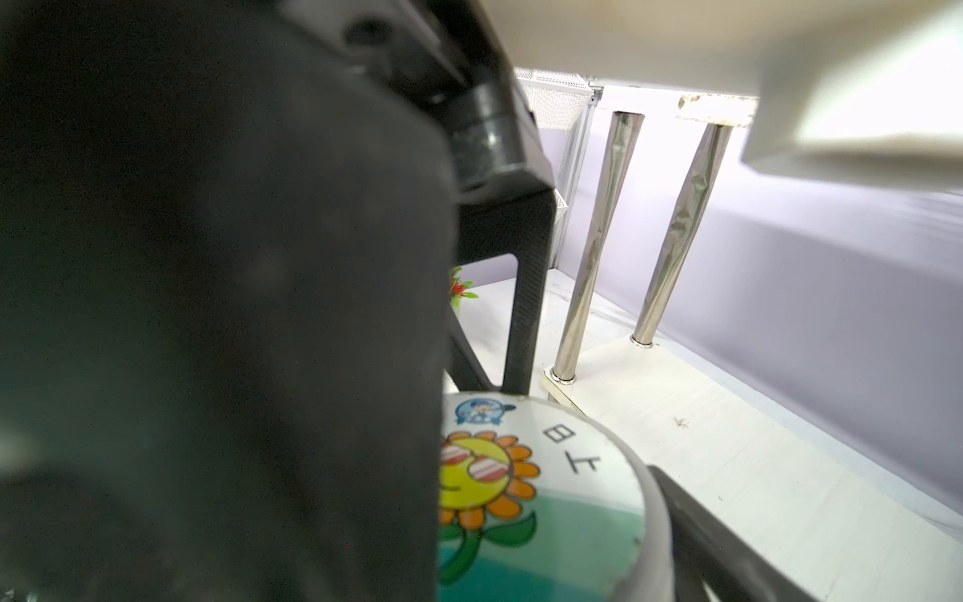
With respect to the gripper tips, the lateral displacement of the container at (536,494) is 1.2 centimetres right.
